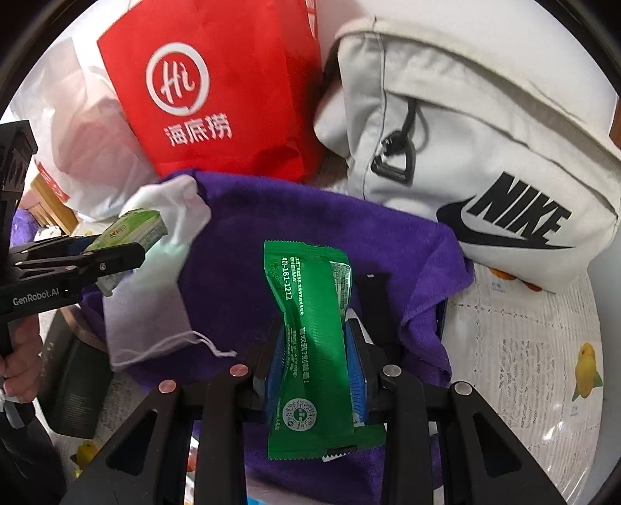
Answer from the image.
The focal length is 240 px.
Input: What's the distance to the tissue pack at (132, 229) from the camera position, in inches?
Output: 5.5 inches.
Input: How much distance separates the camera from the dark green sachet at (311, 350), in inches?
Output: 3.9 inches.
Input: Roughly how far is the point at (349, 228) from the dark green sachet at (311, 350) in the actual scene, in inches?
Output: 5.0 inches.
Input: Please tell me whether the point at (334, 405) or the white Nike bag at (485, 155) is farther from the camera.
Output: The white Nike bag at (485, 155).
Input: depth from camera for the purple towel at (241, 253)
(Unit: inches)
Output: 8.4 inches.
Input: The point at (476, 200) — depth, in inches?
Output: 5.4 inches.
